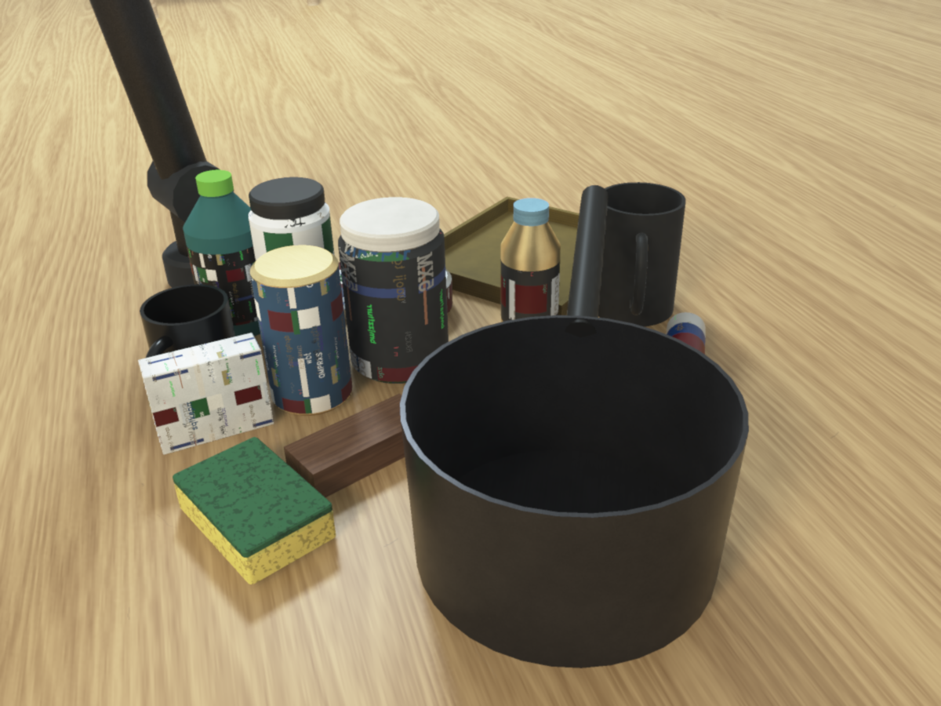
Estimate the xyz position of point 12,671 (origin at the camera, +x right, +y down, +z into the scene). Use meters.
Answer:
(-0.260, 0.180, 0.499)

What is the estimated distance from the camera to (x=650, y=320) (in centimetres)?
80.7

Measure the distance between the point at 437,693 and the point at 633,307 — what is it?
1.304ft

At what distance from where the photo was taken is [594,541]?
0.438 metres

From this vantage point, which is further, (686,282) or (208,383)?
(686,282)

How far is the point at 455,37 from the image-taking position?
183.4 centimetres

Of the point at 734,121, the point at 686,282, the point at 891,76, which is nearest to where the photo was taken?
the point at 686,282

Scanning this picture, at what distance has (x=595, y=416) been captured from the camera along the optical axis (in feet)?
2.070

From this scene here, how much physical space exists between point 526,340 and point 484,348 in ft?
0.103

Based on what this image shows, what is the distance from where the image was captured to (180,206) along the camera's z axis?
0.828 meters

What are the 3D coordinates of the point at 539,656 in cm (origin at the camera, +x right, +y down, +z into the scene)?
(3.8, 17.0, 49.1)

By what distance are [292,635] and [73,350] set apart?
0.414m

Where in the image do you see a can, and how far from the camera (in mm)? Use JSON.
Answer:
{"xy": [303, 329], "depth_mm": 656}

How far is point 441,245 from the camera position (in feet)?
2.291

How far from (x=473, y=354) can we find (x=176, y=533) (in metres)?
0.232

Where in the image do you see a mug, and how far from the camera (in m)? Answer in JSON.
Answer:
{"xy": [641, 252], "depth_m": 0.740}

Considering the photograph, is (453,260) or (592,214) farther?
(453,260)

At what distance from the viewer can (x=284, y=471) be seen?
59.7cm

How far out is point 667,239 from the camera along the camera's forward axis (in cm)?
76.8
